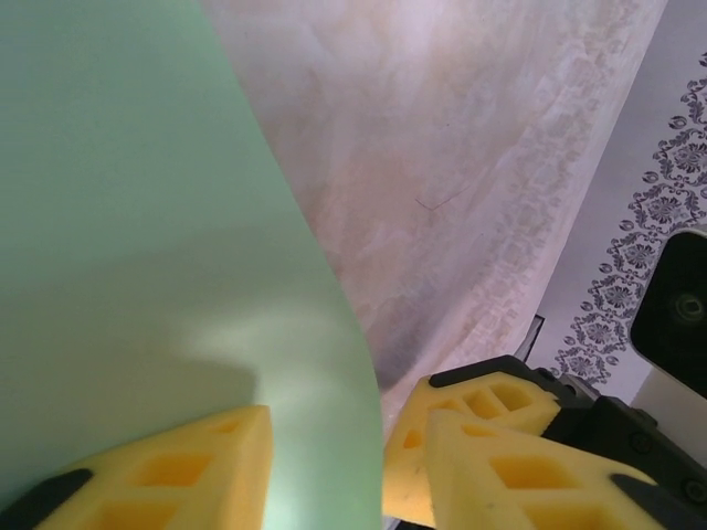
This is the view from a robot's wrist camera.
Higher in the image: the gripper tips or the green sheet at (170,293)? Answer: the green sheet at (170,293)
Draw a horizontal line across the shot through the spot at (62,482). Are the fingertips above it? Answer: yes
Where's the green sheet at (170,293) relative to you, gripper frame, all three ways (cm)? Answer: 2.7 centimeters to the left; 4.0 centimeters up; 1.2 centimeters back
